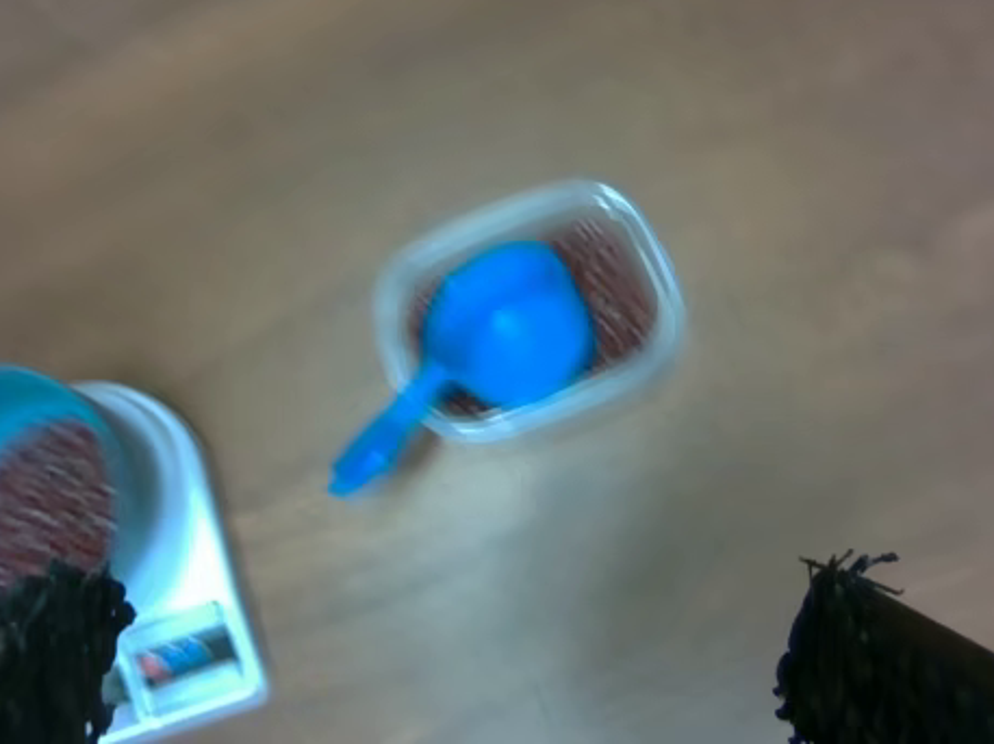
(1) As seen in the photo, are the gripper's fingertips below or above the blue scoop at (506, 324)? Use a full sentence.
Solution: In the photo, the gripper's fingertips are below the blue scoop at (506, 324).
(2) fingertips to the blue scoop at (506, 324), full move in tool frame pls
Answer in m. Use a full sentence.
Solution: The gripper should go 0.022m to the right, 0.070m down and 0.271m forward.
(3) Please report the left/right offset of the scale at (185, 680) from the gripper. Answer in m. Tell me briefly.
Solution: Best guess: 0.171m to the left.
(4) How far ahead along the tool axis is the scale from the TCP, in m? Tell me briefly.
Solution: 0.234m ahead.
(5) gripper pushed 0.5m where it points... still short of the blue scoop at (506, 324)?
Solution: no
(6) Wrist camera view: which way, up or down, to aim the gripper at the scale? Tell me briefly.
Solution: Shift down, then it points at the scale.
